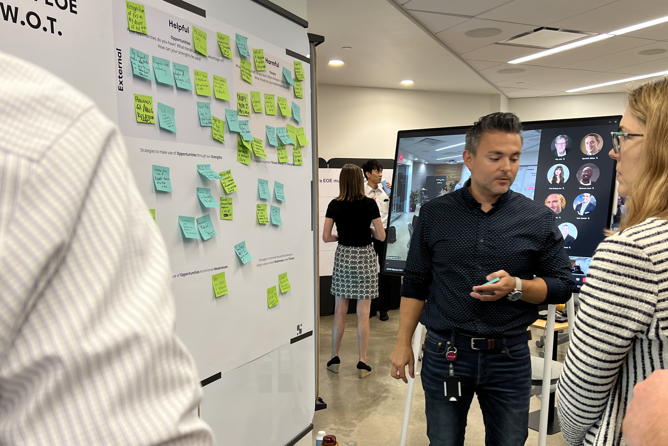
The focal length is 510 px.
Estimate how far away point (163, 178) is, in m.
1.704
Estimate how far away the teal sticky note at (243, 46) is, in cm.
201.2
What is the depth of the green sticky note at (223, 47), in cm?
191.9
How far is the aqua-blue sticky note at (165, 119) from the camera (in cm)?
170.4
